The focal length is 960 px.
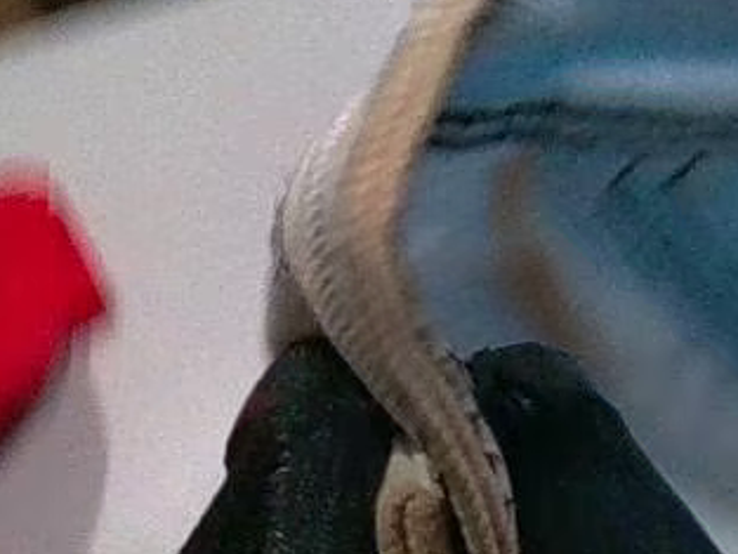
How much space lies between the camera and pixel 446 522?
0.215 ft

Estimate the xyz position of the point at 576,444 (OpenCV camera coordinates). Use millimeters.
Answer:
(15, 12, 68)

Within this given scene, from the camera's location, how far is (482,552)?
0.206 feet

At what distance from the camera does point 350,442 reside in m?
0.068

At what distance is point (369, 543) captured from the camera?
0.205ft

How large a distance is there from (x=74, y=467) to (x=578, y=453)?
33.4cm

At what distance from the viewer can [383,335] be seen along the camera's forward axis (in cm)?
6.9

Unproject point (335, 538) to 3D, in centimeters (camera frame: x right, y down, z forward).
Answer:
(-0.2, 1.7, 6.1)

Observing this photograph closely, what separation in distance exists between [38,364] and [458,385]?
1.124 ft

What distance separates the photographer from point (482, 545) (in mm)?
63

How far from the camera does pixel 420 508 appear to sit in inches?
2.55

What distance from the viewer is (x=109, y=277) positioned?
1.464 feet

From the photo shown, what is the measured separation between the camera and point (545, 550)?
0.061m

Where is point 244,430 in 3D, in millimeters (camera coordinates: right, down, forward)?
(-9, 12, 72)
